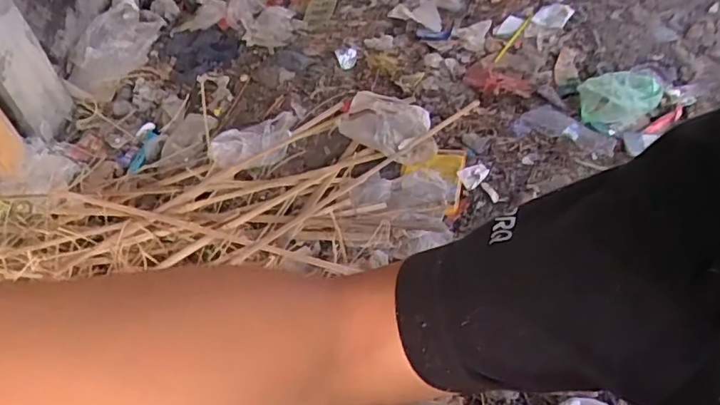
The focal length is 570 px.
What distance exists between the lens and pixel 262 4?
1.637 metres

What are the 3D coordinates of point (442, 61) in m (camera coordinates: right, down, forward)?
(0.200, -0.341, 1.374)

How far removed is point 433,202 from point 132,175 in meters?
0.695

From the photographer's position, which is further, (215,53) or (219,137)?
(215,53)

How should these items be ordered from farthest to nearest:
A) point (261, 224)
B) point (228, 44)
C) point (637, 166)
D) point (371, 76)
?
point (228, 44), point (371, 76), point (261, 224), point (637, 166)

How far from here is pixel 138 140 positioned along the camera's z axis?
137.9 cm

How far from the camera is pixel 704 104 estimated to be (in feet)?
3.911

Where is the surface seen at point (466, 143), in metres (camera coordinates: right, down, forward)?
(0.225, -0.124, 1.199)

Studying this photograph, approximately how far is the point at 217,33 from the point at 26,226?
2.429ft

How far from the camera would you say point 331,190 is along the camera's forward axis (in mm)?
1150

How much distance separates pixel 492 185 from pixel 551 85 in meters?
0.324

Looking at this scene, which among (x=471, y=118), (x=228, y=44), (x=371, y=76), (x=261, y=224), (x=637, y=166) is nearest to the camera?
(x=637, y=166)

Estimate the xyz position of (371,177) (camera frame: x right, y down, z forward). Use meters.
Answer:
(0.024, -0.051, 1.150)

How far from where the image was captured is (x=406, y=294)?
0.843 ft

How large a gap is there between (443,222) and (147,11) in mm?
1124

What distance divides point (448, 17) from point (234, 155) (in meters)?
0.706

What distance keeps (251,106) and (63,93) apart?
49.4 centimetres

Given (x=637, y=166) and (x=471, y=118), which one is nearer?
(x=637, y=166)

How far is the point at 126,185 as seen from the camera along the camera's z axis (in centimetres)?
128.2

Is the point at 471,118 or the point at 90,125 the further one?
the point at 90,125

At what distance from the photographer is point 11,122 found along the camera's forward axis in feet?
4.210

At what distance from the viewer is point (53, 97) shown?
1.411m

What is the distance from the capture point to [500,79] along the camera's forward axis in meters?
1.294
